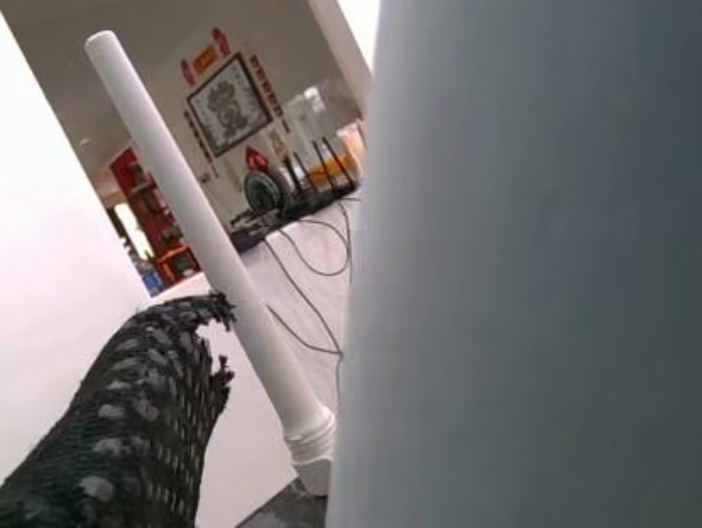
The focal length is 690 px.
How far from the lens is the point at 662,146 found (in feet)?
0.13

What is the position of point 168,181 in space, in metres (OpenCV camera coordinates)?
(-0.171, -0.077, 0.631)

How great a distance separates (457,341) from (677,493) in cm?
1.5

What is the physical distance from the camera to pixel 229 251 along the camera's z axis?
647mm

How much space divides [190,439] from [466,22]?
0.05 meters

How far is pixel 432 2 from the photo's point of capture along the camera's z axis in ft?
0.21

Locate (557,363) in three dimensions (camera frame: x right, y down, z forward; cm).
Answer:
(1.2, 0.6, 4.2)

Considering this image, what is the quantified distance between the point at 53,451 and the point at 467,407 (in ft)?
0.15

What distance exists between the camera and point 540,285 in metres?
0.04

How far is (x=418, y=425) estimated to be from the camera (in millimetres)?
47

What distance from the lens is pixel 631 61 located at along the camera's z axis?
3.8cm

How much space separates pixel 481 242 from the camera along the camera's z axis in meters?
0.04

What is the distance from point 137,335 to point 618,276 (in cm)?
6.1

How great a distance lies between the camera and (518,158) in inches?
1.65

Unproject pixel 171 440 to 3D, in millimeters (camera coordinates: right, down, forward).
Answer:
(-19, 19, 72)

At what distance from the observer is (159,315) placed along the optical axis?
3.57 inches

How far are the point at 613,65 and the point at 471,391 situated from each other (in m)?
0.02

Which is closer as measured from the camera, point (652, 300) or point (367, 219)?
point (652, 300)

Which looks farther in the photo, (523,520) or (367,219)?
(367,219)

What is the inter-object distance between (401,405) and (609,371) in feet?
0.05
